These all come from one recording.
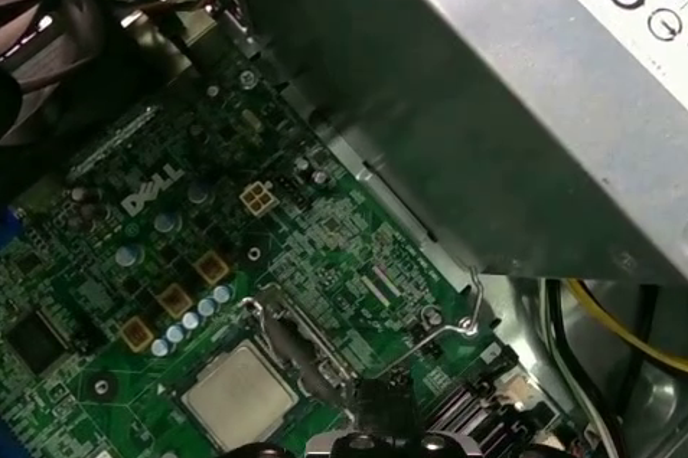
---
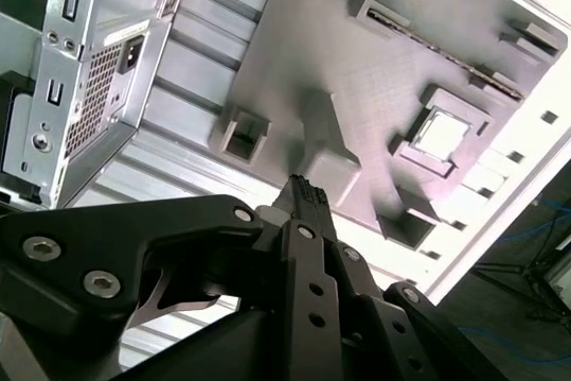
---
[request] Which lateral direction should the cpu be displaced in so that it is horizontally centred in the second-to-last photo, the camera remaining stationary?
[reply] right
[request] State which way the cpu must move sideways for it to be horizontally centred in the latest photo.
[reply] left
